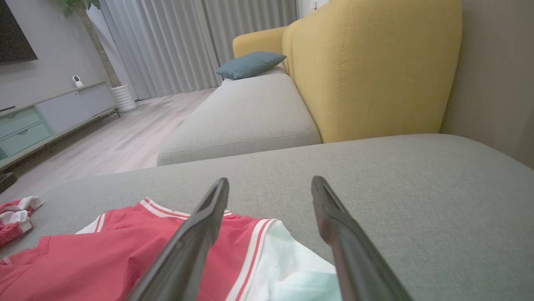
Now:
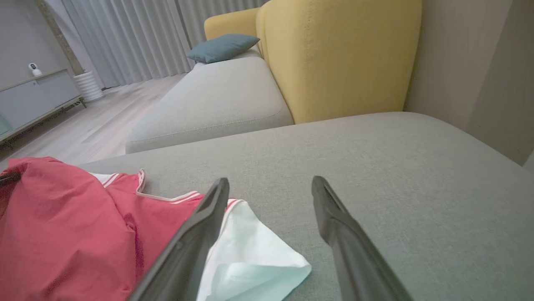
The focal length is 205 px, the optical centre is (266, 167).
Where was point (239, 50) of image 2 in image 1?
[266, 67]
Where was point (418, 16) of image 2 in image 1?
[458, 36]
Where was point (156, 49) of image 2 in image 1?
[186, 65]
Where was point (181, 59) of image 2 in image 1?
[209, 75]
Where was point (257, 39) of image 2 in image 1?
[283, 56]
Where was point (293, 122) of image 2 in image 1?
[321, 140]
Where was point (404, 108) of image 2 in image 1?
[440, 129]
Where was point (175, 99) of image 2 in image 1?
[205, 114]
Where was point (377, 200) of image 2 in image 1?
[424, 233]
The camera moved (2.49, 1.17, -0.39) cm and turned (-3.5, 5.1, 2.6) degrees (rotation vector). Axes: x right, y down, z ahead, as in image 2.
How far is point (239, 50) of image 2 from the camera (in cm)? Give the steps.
Same point in image 1: (266, 67)
Lens distortion: small
Corrected for the turn = (266, 67) rotated by (3.5, -5.1, -2.6) degrees = (242, 51)
Shift in x = 242 - 239 = 3 px, too small to triangulate
Depth by eye ≈ 158.2 cm
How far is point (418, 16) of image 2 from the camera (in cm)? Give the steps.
Same point in image 1: (458, 36)
Lens distortion: too large to triangulate
Depth by eye ≈ 45.0 cm
